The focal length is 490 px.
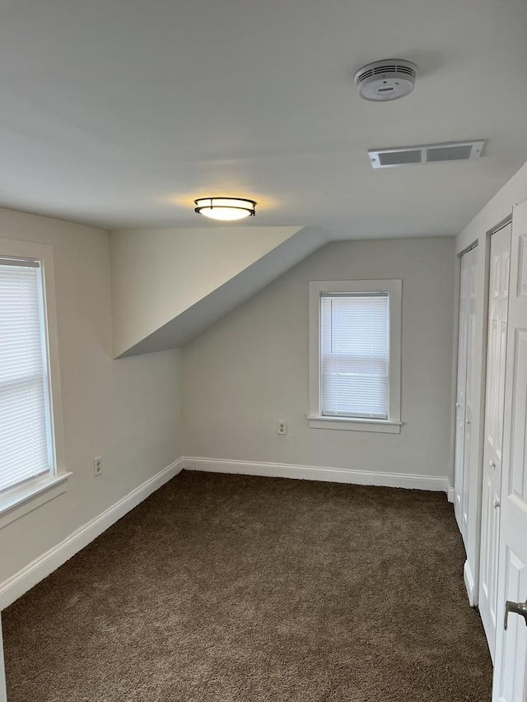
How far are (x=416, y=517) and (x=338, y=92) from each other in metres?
3.32

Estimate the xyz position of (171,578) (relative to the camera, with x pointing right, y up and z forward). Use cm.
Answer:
(-55, -137, 293)

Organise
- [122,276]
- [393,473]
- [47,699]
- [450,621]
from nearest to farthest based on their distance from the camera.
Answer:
1. [47,699]
2. [450,621]
3. [122,276]
4. [393,473]

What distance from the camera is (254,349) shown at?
4477 millimetres

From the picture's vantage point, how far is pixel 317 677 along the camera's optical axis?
2145 millimetres

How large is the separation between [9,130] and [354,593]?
2726 mm

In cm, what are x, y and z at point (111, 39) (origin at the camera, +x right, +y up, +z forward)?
(-27, 56, 88)

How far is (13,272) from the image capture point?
2711 mm

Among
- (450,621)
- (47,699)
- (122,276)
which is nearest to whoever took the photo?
(47,699)

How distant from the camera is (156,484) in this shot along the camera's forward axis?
14.0 ft

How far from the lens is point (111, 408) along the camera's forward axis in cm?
359

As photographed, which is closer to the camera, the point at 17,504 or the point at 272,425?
the point at 17,504

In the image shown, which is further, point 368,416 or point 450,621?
point 368,416

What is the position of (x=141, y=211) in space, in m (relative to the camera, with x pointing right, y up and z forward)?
(-0.68, 0.77, 2.71)

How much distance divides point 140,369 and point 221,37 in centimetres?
331

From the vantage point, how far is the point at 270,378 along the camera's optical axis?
448 cm

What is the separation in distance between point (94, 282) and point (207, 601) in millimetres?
2153

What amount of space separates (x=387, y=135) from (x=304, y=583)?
2.47m

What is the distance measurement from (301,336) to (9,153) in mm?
3019

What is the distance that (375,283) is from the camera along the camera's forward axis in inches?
161

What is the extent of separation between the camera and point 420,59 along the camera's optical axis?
0.96 m

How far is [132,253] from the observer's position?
11.5 feet

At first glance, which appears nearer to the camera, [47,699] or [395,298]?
[47,699]
